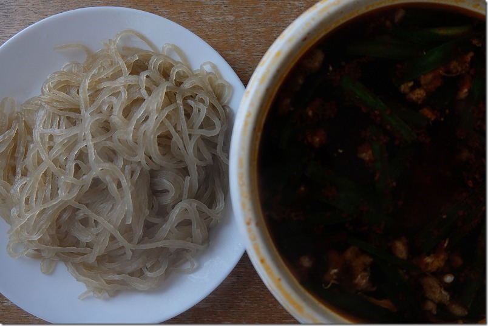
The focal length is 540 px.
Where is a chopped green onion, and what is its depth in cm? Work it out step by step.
Position in the image: (378, 107)
Edges: (342, 77), (414, 139)
Span in pixels = √((414 − 342)² + (139 − 77)²) = 95 px
Actual span ≈ 5.2 cm
Distance from the camera = focal length × actual span / span in pixels = 540 × 5.2 / 95 = 29.6 cm
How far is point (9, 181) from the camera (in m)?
0.39
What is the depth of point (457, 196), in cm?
30.7
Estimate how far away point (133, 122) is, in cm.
36.8
